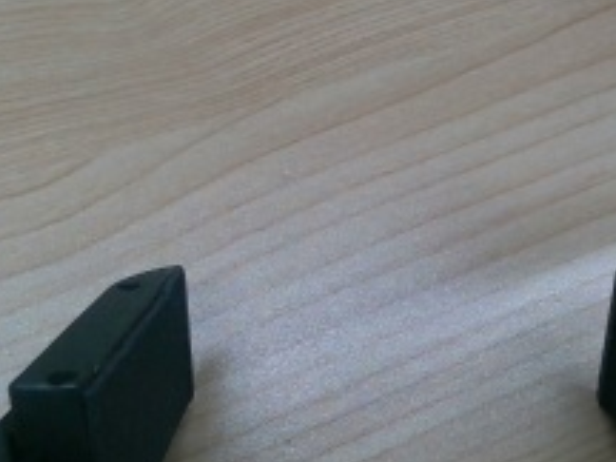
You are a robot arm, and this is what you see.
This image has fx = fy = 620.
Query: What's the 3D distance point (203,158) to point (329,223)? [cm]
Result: 3.1 cm
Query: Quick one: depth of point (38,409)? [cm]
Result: 6.1 cm
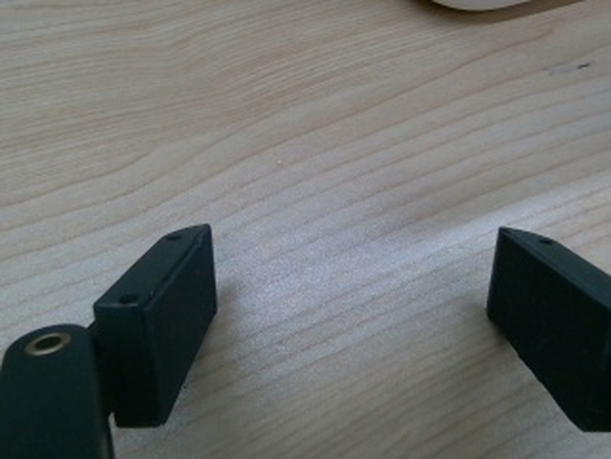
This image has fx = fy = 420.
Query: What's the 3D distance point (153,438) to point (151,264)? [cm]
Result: 4.7 cm
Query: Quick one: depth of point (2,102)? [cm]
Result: 14.4 cm
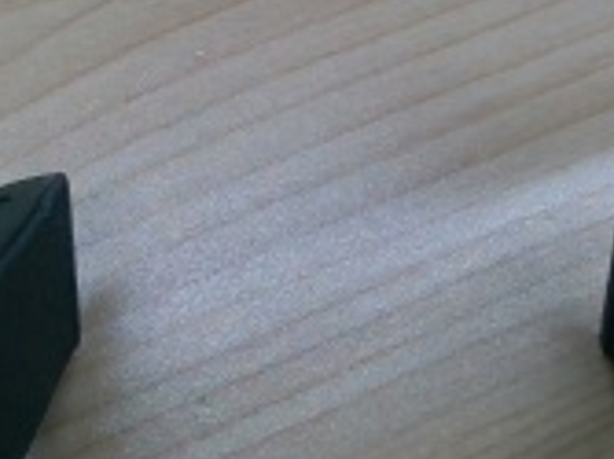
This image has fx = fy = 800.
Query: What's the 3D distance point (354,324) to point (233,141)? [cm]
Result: 3.4 cm
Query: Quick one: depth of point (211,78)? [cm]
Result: 12.6 cm
